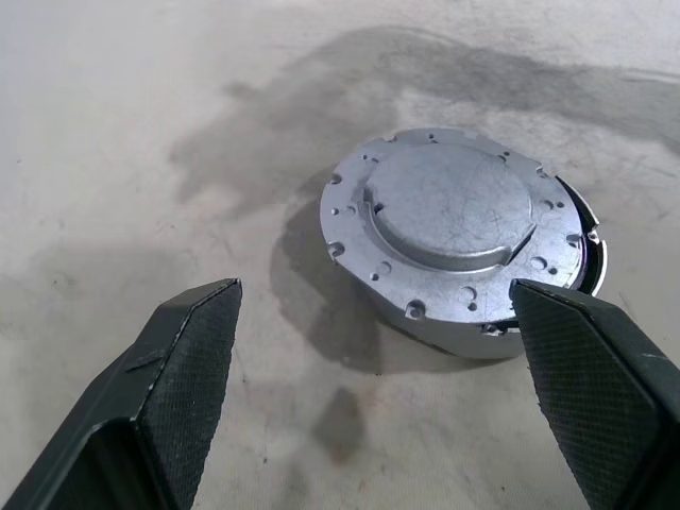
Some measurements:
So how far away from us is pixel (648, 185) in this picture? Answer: ~19.2 centimeters
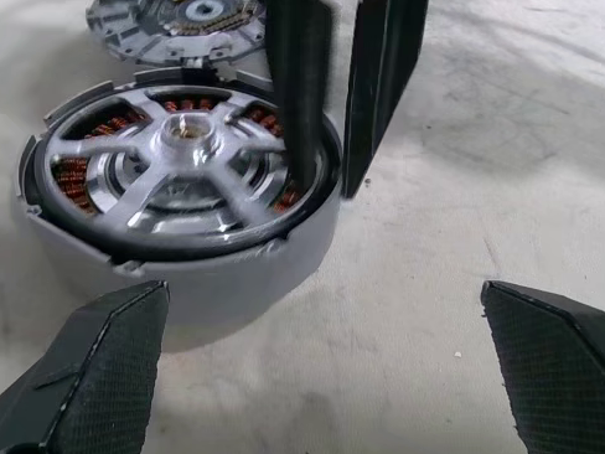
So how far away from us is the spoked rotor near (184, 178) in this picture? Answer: ~14.4 centimeters
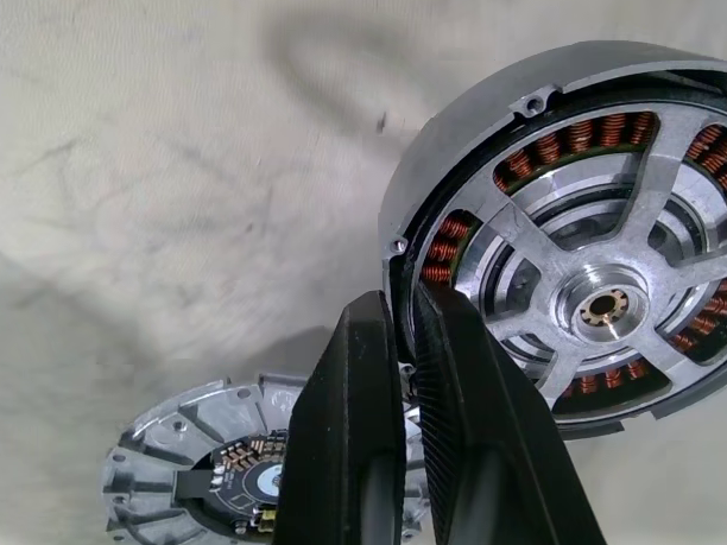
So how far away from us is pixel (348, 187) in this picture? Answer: ~13.0 centimeters
